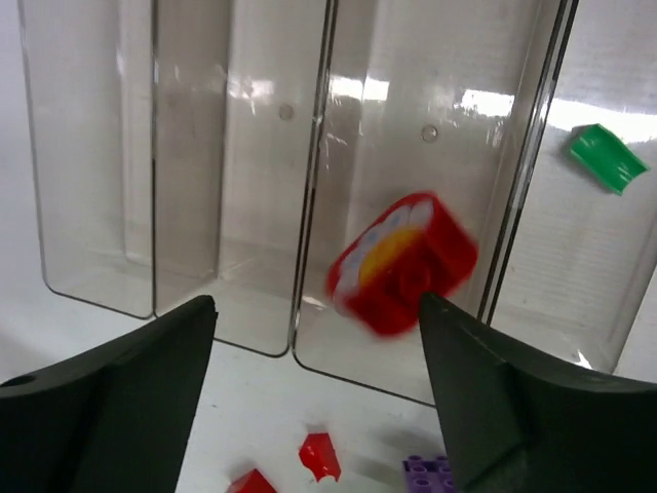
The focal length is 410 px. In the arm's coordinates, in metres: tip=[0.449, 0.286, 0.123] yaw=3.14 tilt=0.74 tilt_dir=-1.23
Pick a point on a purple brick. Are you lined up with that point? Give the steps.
Purple brick: pixel (427, 477)
Where the gripper would land if lowered vertically: (350, 270)
Gap right in the image: about 0.039 m
Gap up in the image: about -0.121 m
Image right, in the arm's axes = (cos(yaw), sin(yaw)) = (cos(3.14), sin(3.14)) = (-1.000, 0.002)
Image up, in the arm's axes = (-sin(yaw), cos(yaw)) = (-0.002, -1.000)
Move = gap right * image right + gap up * image up = 0.039 * (-1.000, 0.002) + (-0.121) * (-0.002, -1.000) = (-0.039, 0.121) m
Target = tip + move = (0.449, 0.286) + (-0.039, 0.121) = (0.410, 0.407) m
Distance to move = sqrt((-0.039)^2 + 0.121^2) = 0.127 m
Lined up (within 0.02 m)? 0.127 >= 0.02, so no
